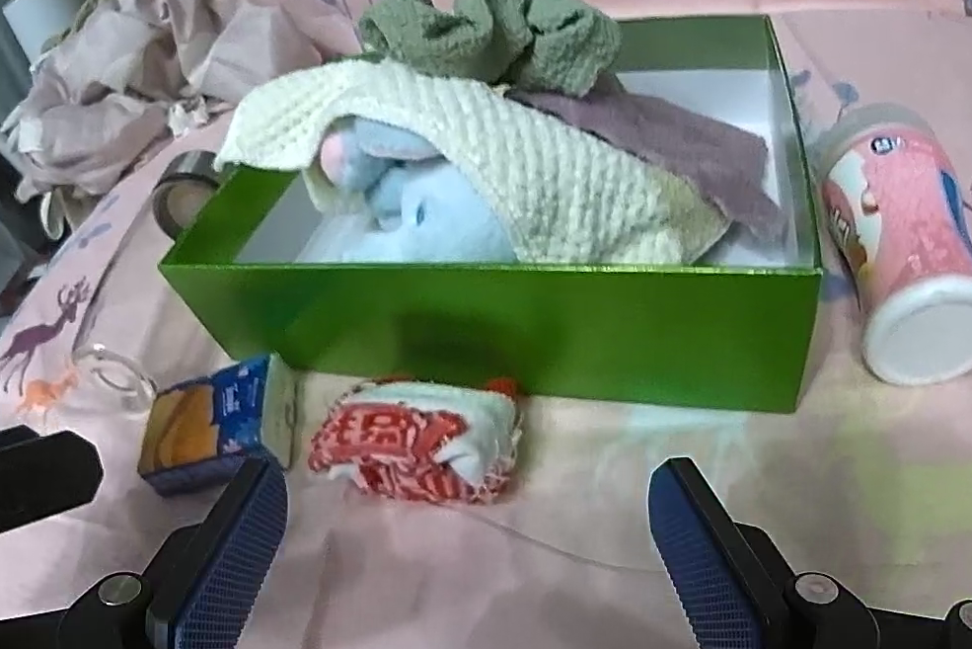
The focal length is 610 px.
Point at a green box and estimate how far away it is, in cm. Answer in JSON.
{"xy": [703, 336], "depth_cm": 17.9}
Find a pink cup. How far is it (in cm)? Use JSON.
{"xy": [889, 184], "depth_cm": 18.7}
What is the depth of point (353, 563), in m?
0.202
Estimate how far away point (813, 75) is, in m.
0.337
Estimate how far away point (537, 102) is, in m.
0.228
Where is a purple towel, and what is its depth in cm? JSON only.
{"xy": [719, 157], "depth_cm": 25.0}
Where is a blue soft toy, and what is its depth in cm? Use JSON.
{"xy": [428, 211], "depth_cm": 20.1}
